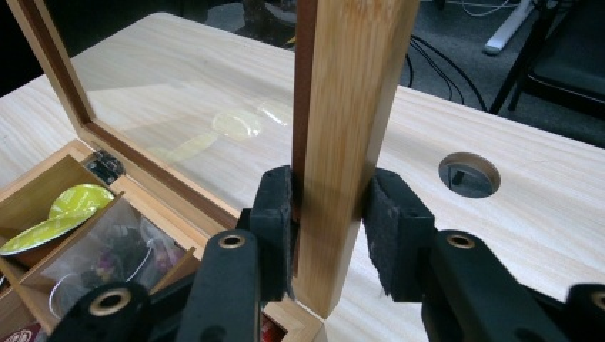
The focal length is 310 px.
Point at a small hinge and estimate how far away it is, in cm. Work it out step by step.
Position in the image: (106, 167)
Edges: (99, 176), (113, 158)
Span in pixels = √((113 − 99)² + (176 − 158)²) = 23 px
Real span ≈ 1.7 cm
Depth = focal length × real span ÷ span in pixels = 310 × 1.7 ÷ 23 = 22.9 cm
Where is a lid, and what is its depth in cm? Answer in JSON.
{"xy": [174, 89], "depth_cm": 38.8}
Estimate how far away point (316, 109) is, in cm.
7.5
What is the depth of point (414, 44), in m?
1.468
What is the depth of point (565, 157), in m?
0.272
